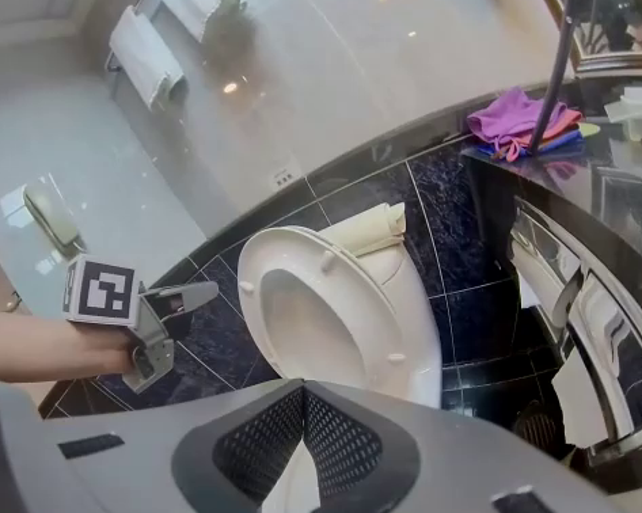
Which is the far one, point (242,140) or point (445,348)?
point (445,348)
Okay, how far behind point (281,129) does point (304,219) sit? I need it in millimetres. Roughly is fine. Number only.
118
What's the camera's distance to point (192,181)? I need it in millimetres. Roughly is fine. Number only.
584
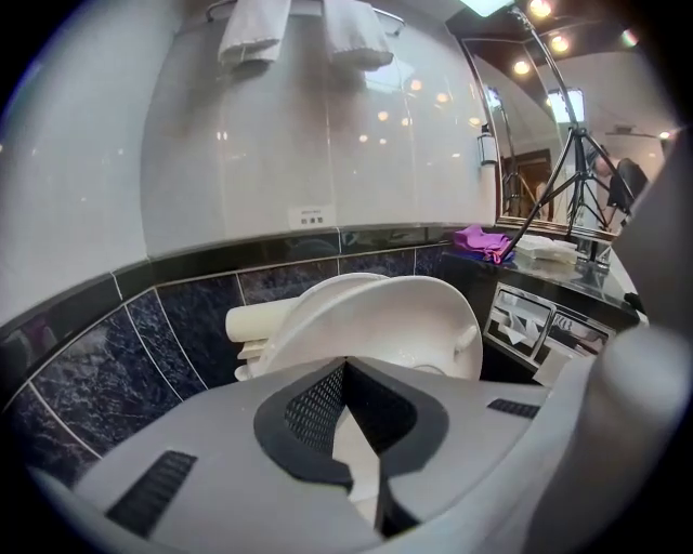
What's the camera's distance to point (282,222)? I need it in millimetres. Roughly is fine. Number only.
323
